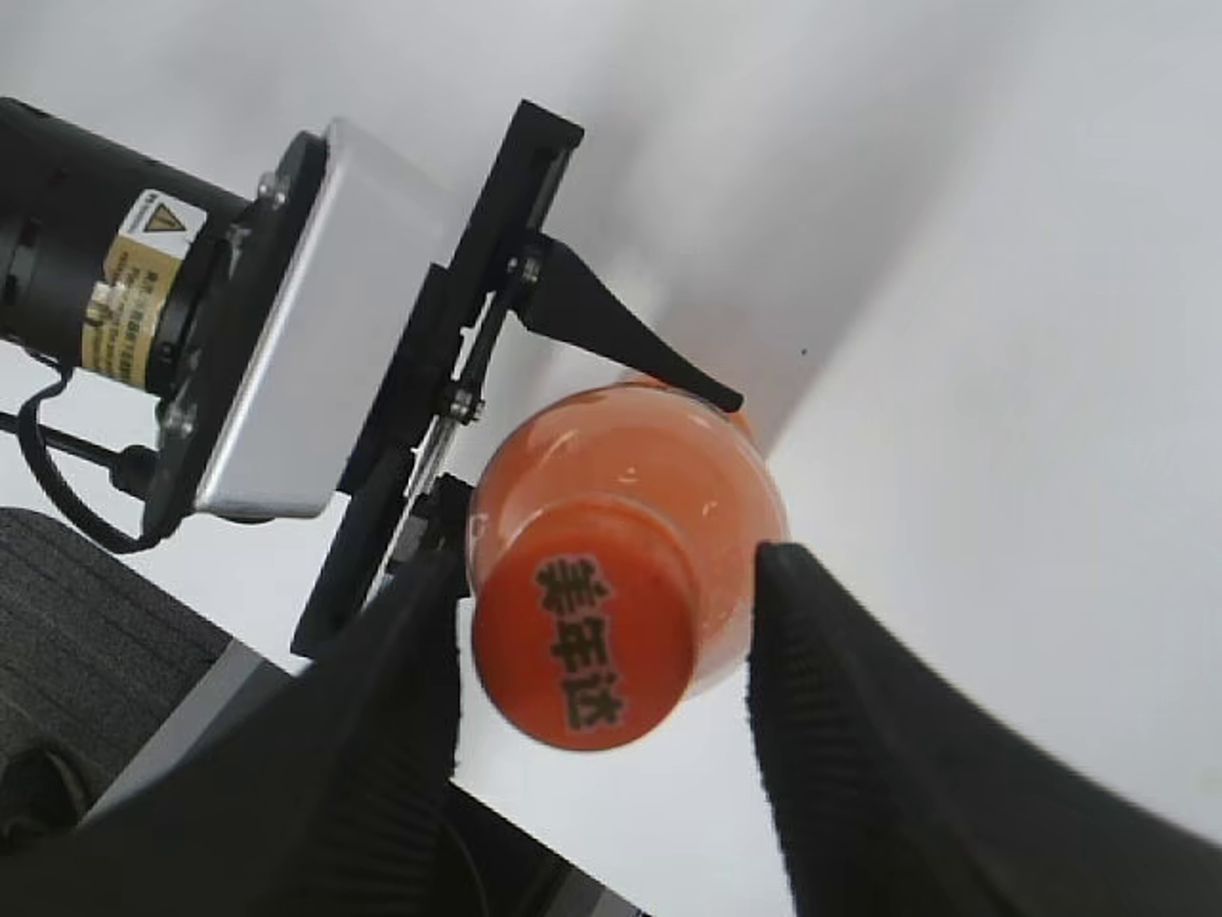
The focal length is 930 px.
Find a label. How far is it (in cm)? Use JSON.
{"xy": [149, 247], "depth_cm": 22.3}
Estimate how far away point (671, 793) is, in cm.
36.7
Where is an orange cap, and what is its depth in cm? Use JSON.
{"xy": [583, 631], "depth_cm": 12.0}
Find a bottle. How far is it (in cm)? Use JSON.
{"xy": [625, 507], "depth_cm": 13.0}
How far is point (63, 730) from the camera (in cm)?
116.3
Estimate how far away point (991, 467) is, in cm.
33.6
